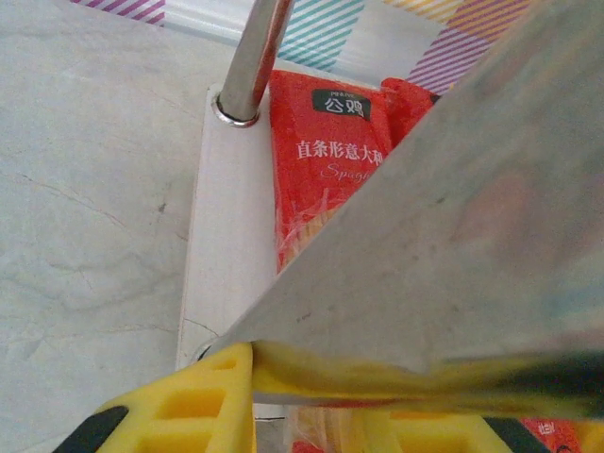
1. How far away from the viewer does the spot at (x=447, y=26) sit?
The spot at (x=447, y=26) sits about 36.8 centimetres away.
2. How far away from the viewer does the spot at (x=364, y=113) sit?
The spot at (x=364, y=113) sits about 23.3 centimetres away.
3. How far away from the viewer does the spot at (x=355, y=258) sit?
The spot at (x=355, y=258) sits about 6.1 centimetres away.
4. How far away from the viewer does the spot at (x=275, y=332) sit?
The spot at (x=275, y=332) sits about 8.1 centimetres away.
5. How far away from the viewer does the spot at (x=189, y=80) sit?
The spot at (x=189, y=80) sits about 31.9 centimetres away.
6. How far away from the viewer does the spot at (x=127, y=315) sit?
The spot at (x=127, y=315) sits about 22.2 centimetres away.
